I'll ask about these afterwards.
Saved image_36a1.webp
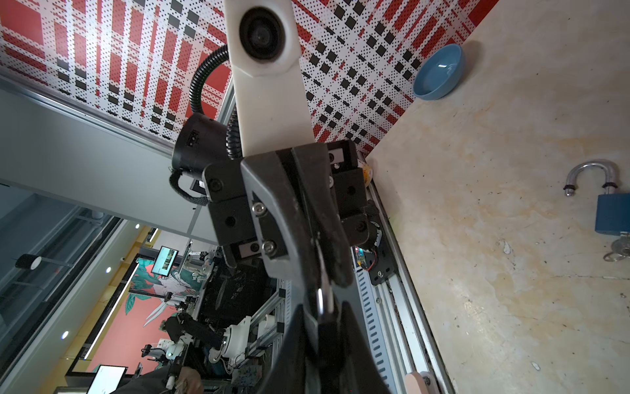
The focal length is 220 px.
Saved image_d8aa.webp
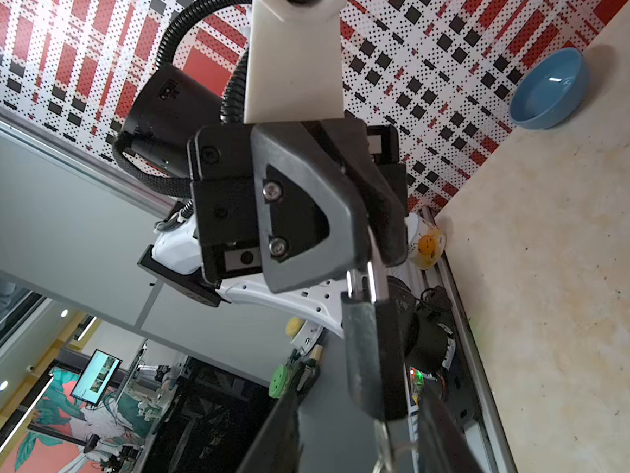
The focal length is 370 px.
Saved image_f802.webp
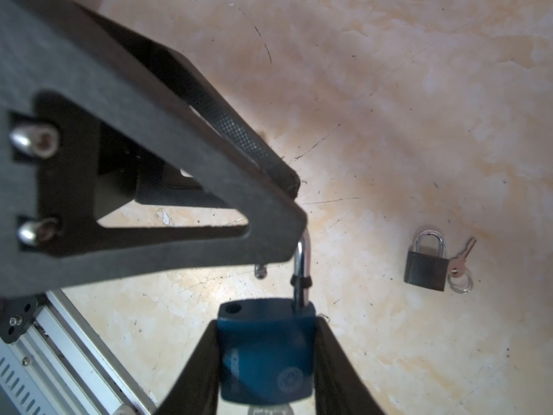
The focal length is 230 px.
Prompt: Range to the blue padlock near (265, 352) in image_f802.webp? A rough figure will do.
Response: Approx. 8 cm.

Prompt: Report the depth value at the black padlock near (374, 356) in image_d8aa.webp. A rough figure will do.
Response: Approx. 9 cm.

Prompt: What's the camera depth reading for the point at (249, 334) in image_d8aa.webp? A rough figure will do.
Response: Approx. 102 cm.

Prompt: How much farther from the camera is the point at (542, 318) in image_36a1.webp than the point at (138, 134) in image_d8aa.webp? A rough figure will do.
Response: 3 cm.

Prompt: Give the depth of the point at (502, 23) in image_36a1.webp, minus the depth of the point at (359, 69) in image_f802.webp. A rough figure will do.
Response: 19 cm.

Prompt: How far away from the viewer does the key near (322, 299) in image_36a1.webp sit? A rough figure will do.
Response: Approx. 7 cm.

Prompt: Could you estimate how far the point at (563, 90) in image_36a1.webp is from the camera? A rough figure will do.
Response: Approx. 31 cm.

